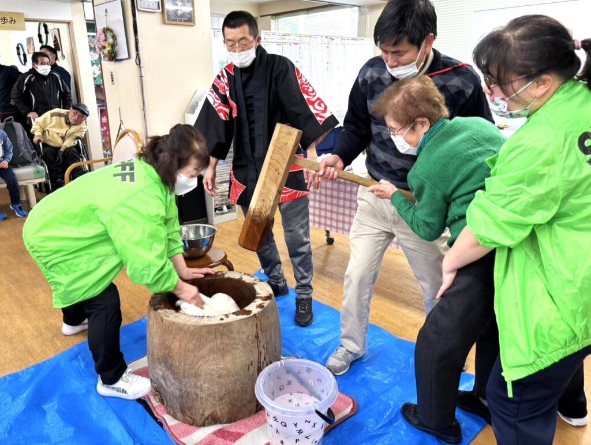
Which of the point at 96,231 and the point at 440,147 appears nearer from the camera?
the point at 440,147

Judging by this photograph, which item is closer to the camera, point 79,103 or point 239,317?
point 239,317

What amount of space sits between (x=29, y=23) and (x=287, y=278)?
6447 millimetres

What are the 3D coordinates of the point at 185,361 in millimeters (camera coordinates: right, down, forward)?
(-345, 435, 1365)

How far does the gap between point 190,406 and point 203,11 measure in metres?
3.08

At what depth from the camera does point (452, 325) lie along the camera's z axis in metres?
1.20

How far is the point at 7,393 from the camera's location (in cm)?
163

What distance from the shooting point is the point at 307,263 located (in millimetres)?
2156

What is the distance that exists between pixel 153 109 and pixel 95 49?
2.89 meters

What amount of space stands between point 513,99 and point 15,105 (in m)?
5.40

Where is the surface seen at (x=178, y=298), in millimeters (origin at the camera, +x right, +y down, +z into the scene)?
(-417, 270, 1553)

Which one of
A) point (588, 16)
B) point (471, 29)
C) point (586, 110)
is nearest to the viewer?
point (586, 110)

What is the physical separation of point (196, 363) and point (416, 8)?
128cm

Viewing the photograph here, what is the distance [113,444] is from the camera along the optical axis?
55.6 inches

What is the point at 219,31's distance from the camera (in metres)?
5.29

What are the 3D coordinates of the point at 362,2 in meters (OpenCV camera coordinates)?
(0.73, -2.39, 4.73)

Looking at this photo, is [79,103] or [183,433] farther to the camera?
[79,103]

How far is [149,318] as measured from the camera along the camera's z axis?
1470mm

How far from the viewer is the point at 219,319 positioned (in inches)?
53.2

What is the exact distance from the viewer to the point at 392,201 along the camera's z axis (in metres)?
1.37

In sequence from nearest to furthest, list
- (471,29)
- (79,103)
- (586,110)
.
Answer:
(586,110) < (471,29) < (79,103)

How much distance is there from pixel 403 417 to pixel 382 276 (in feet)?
3.83

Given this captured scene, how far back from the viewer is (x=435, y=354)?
1242mm
